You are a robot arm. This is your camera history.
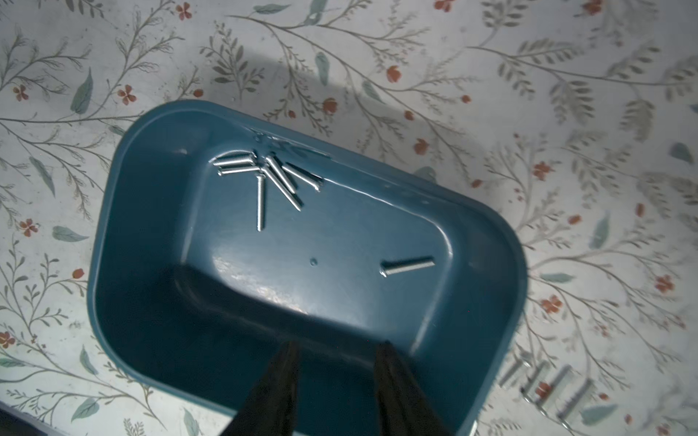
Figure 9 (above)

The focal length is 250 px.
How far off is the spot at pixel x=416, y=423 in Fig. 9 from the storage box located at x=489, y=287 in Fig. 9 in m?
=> about 0.137m
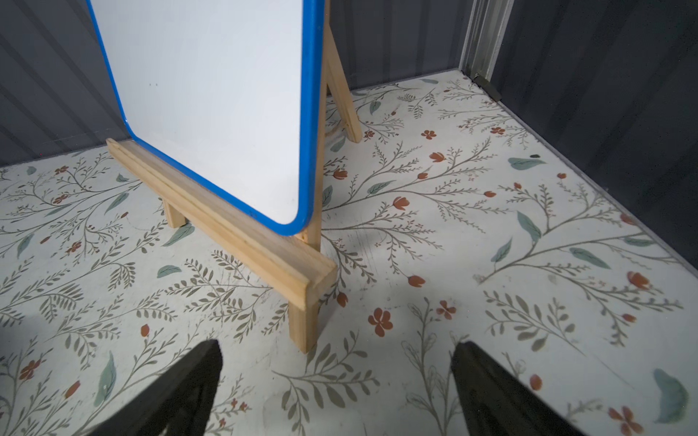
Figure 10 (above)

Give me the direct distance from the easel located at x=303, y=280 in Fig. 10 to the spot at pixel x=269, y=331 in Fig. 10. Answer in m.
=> about 0.106m
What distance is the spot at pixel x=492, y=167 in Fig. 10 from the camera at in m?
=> about 0.262m
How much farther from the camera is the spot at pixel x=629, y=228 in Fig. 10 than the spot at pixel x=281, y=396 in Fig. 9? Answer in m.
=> 0.133m
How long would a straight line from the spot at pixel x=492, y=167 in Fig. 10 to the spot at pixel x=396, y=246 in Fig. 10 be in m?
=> about 0.138m
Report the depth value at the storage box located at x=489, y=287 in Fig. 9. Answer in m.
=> about 0.173m
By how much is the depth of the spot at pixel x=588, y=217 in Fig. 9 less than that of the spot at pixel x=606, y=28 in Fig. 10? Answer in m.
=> 0.045m
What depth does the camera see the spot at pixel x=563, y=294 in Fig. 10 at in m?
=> about 0.180m
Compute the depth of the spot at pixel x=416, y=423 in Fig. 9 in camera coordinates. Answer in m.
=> about 0.062m
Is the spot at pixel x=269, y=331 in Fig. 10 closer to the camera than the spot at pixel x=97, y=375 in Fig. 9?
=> yep
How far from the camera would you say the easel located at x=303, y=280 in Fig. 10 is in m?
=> about 0.099m
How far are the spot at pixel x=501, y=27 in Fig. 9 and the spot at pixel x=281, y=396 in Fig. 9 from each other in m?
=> about 0.256m
